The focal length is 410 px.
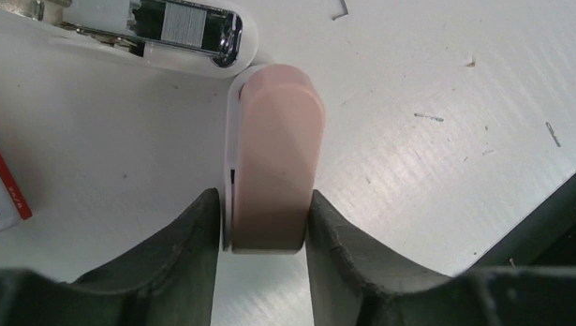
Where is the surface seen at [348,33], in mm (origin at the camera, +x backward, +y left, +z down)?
(-155, -23, -50)

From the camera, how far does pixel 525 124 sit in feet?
0.57

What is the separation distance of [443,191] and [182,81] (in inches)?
4.49

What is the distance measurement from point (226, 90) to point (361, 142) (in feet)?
0.18

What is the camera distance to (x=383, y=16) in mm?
157

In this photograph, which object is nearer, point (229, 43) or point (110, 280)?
point (110, 280)

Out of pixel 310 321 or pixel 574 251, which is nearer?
pixel 310 321

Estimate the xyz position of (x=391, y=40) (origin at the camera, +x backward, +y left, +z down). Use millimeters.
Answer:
(-159, -40, -48)

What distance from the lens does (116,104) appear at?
0.14m

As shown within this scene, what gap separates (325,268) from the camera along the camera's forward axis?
0.320 ft

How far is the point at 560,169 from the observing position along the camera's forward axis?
0.18 meters

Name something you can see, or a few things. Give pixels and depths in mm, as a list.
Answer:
- magazine (101, 4): 118 mm

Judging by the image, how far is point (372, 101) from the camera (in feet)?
0.53

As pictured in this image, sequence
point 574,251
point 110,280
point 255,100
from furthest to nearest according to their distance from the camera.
point 574,251 → point 255,100 → point 110,280

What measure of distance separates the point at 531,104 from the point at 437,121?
0.143 feet

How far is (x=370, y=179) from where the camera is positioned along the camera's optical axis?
0.537ft

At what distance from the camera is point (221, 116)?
14.9 centimetres

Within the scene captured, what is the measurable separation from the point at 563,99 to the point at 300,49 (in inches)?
4.62
